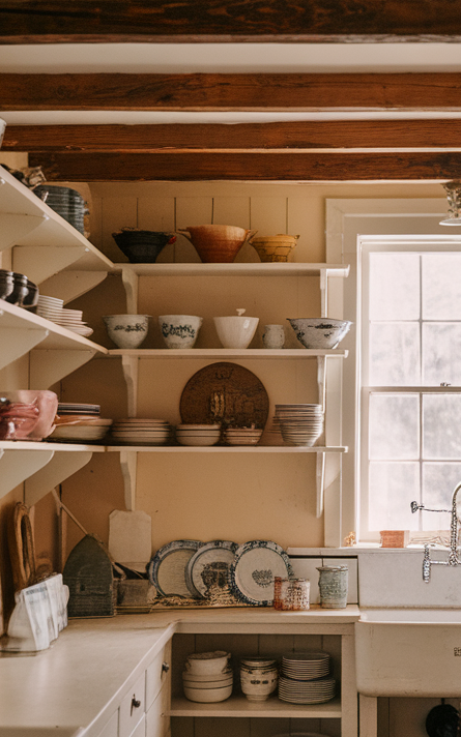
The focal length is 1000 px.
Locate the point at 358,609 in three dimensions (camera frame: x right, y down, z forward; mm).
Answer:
(547, 1024, 4156)

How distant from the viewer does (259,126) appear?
379cm

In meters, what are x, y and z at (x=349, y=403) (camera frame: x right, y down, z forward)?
(0.53, 0.16, 4.46)

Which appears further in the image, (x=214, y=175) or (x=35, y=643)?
(x=214, y=175)

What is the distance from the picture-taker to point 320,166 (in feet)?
13.7

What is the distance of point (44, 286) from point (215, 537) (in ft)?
4.34

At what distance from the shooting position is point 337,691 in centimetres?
417

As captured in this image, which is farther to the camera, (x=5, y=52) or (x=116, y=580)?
(x=116, y=580)

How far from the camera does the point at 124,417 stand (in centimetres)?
437

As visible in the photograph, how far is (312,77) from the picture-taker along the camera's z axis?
3294 millimetres

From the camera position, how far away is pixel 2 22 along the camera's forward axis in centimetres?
276

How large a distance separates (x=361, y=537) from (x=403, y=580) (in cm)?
30

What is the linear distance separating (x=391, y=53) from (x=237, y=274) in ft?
5.00

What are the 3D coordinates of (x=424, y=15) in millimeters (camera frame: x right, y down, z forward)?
(508, -919, 2716)

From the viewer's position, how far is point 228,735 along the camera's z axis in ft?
14.1

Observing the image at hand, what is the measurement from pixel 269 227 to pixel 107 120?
41.1 inches

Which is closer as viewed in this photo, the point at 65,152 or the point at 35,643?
the point at 35,643

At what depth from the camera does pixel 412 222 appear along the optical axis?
4516mm

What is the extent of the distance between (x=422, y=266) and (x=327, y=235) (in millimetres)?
467

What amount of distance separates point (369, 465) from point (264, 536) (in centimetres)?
58

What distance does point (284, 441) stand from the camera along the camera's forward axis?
414 cm
